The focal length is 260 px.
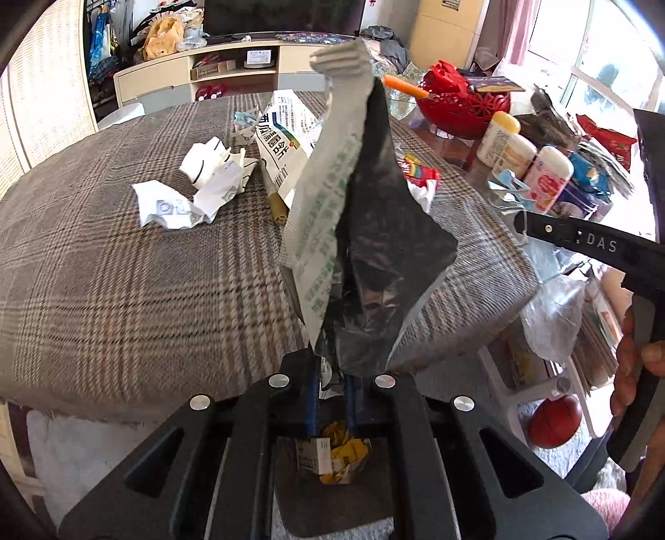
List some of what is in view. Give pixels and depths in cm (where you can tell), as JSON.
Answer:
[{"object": "basketball", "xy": [555, 422]}, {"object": "torn foil pouch", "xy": [333, 216], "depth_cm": 6.4}, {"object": "plaid cloth", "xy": [125, 291], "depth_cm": 14.5}]

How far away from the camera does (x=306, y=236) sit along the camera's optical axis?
7.0 cm

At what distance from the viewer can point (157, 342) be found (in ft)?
0.43

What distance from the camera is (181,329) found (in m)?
0.14

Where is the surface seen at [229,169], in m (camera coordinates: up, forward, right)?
(0.083, 0.193, -0.088)

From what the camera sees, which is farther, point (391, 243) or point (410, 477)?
point (391, 243)

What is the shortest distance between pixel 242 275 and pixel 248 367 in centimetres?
6.5

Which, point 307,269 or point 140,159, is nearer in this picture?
point 307,269

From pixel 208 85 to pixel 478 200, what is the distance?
1.64 metres

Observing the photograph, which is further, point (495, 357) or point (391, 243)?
point (495, 357)

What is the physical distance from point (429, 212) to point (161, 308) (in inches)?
9.78

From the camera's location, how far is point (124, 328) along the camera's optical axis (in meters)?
0.13

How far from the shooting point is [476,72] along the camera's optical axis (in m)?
1.19

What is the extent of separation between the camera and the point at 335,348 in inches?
3.45

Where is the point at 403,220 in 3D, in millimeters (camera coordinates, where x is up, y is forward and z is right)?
(13, 66, 19)

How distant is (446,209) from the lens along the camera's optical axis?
248 millimetres

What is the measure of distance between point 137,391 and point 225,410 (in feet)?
0.34

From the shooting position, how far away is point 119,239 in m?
0.17
